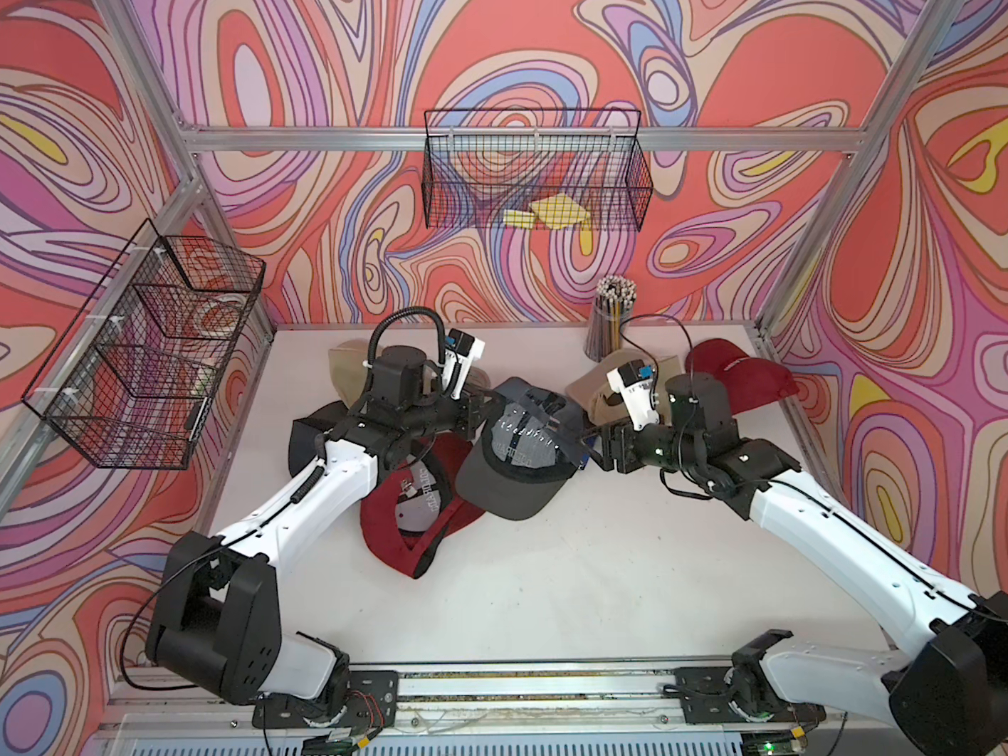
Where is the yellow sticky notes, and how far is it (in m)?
(556, 210), 0.923 m
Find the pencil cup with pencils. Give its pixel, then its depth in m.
(611, 310), 1.046 m
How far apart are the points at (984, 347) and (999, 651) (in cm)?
45.5
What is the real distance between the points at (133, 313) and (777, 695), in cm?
100.7
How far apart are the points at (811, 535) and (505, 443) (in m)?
0.52
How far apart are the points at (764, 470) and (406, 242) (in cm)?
81.8
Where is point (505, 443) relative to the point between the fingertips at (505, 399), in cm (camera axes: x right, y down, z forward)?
0.3, 8.3, 12.5
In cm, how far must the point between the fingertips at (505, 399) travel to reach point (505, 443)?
15.0
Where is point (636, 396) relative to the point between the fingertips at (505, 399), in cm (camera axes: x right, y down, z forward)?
17.8, -0.8, -8.8
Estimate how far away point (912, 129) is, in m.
0.84
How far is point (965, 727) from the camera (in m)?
0.39
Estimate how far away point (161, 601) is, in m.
0.44
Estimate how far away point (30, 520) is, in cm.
63.6
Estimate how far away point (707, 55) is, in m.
0.84
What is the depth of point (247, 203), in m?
1.02
